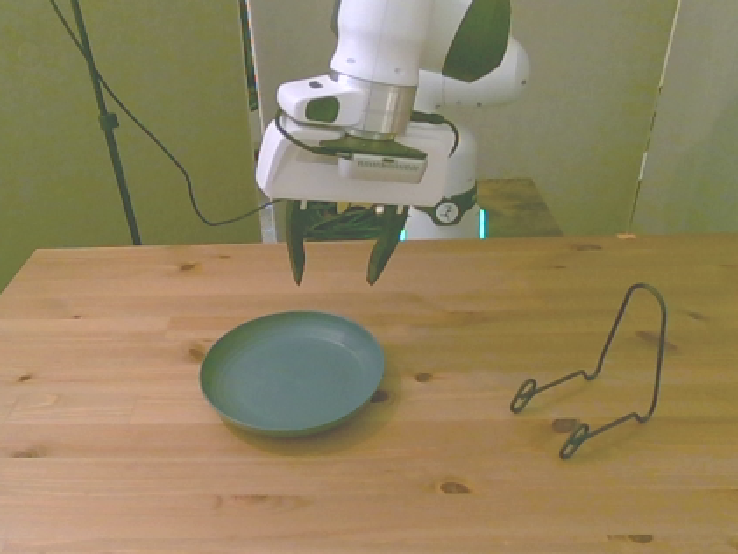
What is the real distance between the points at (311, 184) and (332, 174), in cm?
2.3
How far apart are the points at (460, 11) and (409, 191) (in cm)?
18.1
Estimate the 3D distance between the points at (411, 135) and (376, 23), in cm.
12.2
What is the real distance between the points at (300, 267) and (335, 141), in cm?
14.0
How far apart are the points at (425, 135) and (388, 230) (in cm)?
10.7
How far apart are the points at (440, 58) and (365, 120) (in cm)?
12.5
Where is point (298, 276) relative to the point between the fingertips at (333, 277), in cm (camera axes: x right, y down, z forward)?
-3.7, -0.1, -2.9
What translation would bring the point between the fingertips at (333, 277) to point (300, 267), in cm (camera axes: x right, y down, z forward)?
-3.5, -1.0, -3.3
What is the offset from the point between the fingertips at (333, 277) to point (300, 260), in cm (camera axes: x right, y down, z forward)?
-3.4, -1.8, -3.7
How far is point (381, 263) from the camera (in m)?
0.756
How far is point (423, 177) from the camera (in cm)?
71.4
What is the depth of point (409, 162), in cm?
70.3
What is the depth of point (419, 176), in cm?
71.2
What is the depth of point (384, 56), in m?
0.617
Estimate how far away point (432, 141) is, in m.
0.698
